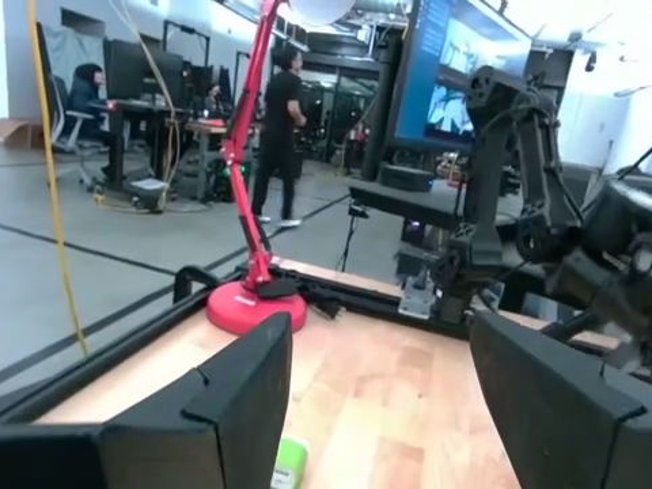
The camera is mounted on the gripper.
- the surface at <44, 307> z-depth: 213.0 cm
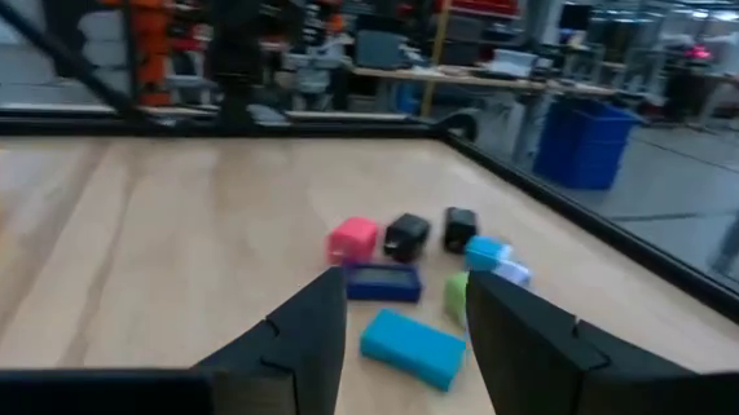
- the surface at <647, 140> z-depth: 493.5 cm
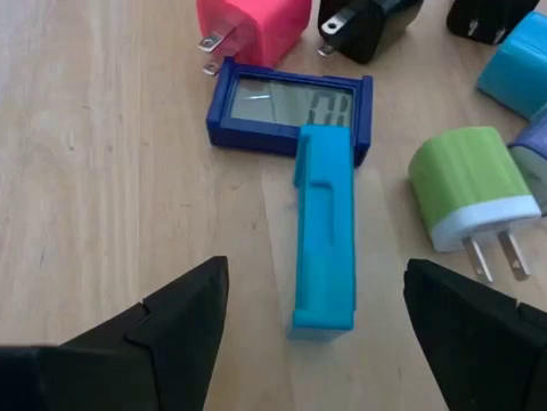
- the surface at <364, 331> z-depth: 12.3 cm
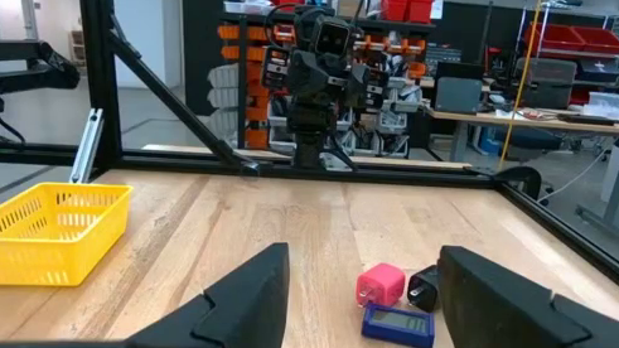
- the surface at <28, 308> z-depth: 36.7 cm
